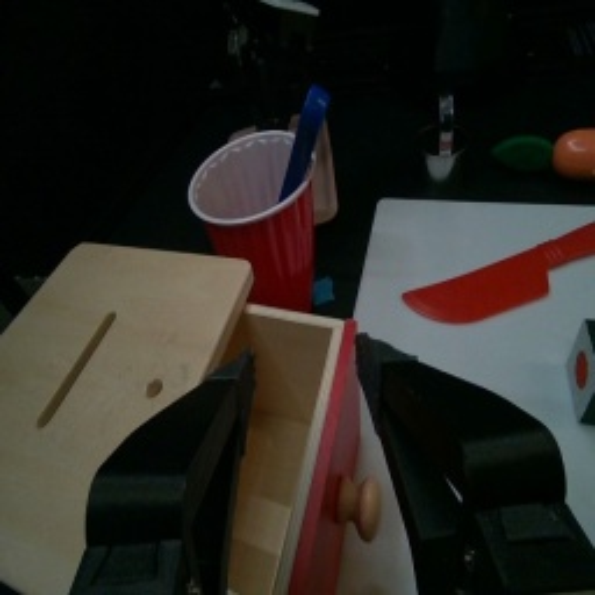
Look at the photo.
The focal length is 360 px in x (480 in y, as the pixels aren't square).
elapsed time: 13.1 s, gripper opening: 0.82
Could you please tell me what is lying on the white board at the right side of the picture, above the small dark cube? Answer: It is a red toy-like knife.
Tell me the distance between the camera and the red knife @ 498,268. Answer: 11.3 in
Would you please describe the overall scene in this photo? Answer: Two black gripper fingers reach over a light wooden box with an open, red-fronted drawer. Behind it stands a red cup with a blue item in it, and to the right a white board holds a red knife and part of a small block with a red dot. The background is very dark, with an orange round object and a green one near the right edge.
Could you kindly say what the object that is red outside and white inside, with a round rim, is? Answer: It is a cup, with a blue object sticking out of it.
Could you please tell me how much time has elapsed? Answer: The elapsed time is 13.1 s.
